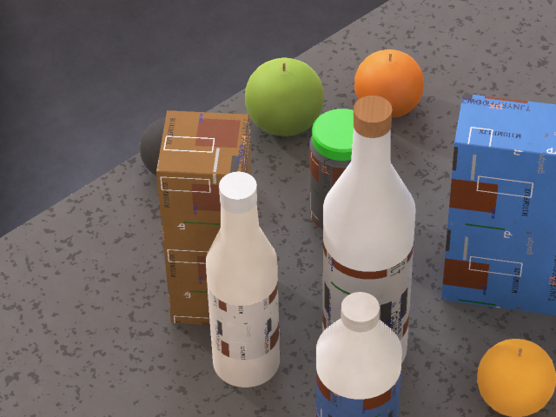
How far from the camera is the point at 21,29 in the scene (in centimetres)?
318.1

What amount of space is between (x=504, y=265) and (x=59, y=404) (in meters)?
0.412

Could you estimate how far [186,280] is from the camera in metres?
1.568

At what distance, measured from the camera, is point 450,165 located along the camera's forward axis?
174.3 centimetres

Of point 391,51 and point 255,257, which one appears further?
point 391,51

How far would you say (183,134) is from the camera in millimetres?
1494

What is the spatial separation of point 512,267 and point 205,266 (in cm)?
27.4

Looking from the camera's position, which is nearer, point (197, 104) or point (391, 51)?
point (391, 51)

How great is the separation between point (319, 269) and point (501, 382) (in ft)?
0.769

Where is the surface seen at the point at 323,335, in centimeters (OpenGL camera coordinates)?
(3.7, -10.3, -143.1)

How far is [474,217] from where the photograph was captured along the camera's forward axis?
153.8cm

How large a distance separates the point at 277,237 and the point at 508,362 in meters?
0.285

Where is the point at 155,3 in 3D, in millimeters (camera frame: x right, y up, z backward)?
(-222, 372, -3221)

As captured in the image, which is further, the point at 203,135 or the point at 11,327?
the point at 11,327

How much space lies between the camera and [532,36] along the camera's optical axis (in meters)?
1.866

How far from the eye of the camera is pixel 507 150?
1.470m

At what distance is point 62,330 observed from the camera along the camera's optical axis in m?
1.613
